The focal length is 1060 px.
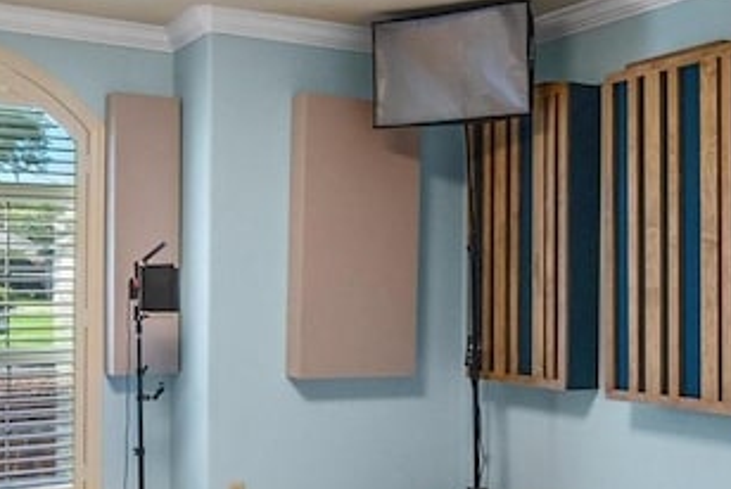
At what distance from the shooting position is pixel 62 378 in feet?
14.8

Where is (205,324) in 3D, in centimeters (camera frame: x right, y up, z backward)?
(-66, -33, -440)

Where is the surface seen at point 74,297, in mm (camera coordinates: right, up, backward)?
(-1226, -229, -4535)

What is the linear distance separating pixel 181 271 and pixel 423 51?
142 cm

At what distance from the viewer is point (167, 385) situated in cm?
468

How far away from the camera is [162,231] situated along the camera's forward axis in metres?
4.61

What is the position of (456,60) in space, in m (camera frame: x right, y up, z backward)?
(0.36, 0.72, -4.19)

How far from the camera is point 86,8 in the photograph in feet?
14.5

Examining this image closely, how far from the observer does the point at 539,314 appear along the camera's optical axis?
420 cm

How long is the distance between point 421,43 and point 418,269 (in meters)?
1.05

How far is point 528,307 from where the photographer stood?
4.34 meters

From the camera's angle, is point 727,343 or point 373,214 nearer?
point 727,343

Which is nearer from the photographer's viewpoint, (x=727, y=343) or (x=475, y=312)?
(x=727, y=343)

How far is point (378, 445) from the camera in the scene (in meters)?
4.70

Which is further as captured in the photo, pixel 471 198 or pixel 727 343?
pixel 471 198

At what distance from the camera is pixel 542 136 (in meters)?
4.22

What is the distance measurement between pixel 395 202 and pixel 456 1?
93cm

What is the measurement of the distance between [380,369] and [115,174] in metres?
1.40

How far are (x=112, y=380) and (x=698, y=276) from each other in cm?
249

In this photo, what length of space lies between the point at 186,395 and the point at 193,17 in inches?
62.1

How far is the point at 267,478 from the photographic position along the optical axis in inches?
175
